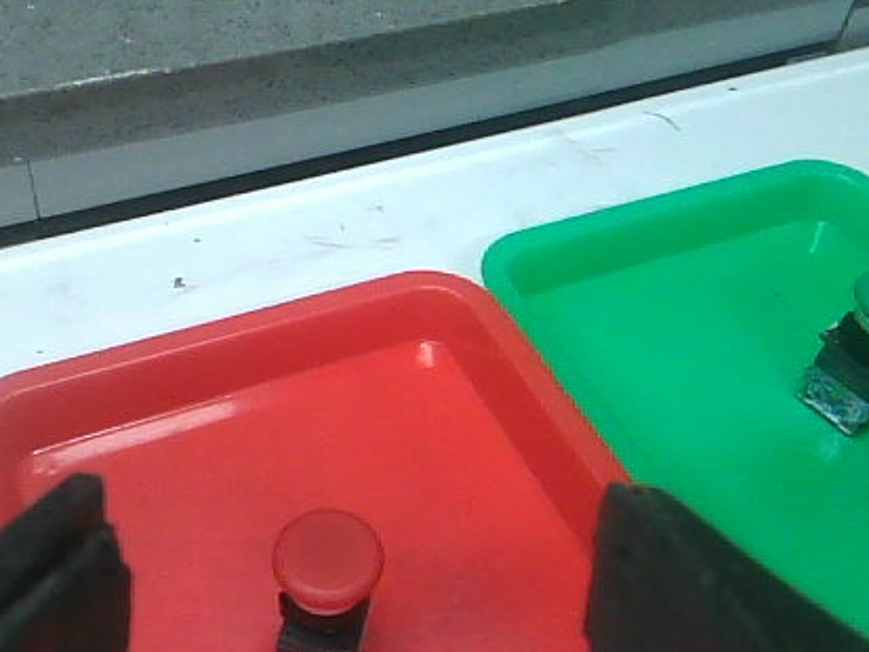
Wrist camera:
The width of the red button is 3.7cm.
